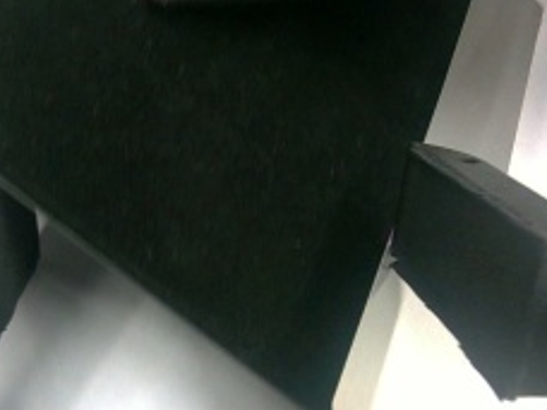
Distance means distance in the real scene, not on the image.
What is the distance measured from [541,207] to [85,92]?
6.5 cm

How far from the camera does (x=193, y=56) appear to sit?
0.293ft

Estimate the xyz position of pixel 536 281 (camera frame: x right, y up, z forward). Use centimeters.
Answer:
(3.0, -0.9, 6.6)

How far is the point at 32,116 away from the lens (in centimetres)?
7.2

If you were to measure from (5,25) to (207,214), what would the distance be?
0.141 feet

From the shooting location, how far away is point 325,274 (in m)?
0.093

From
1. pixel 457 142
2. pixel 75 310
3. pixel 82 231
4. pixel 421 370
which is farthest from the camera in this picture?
pixel 457 142

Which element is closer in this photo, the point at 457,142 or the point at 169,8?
the point at 169,8

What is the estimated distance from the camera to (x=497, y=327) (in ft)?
0.236

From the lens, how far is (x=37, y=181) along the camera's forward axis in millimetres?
70

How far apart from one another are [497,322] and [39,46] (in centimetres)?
7.5

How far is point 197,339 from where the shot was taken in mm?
102

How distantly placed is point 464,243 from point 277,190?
0.030 metres

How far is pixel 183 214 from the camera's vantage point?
8.1cm

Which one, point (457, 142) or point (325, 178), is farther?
point (457, 142)

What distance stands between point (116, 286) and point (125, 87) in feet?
0.133

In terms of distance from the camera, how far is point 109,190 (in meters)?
0.075

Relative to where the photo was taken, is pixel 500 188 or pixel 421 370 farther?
pixel 421 370

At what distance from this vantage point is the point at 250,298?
3.32 inches

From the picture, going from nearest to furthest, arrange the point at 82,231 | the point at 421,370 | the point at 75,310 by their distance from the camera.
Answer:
the point at 82,231
the point at 75,310
the point at 421,370

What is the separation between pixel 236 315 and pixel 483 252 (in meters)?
0.036

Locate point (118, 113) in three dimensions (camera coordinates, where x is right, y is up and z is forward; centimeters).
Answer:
(-2.5, 1.4, 8.0)

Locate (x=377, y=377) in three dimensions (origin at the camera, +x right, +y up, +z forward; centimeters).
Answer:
(2.1, -3.5, 11.2)
